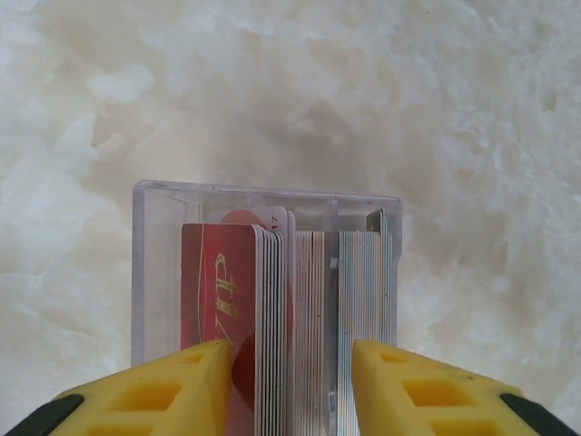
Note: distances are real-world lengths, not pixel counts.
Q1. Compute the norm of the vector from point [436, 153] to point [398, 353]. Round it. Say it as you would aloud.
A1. sixteen centimetres

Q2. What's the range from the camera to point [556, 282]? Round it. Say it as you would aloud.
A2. twenty-four centimetres

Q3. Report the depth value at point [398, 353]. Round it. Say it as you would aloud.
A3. eight centimetres

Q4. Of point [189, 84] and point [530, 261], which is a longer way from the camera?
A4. point [530, 261]

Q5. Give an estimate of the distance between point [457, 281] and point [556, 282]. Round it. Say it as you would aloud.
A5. nine centimetres

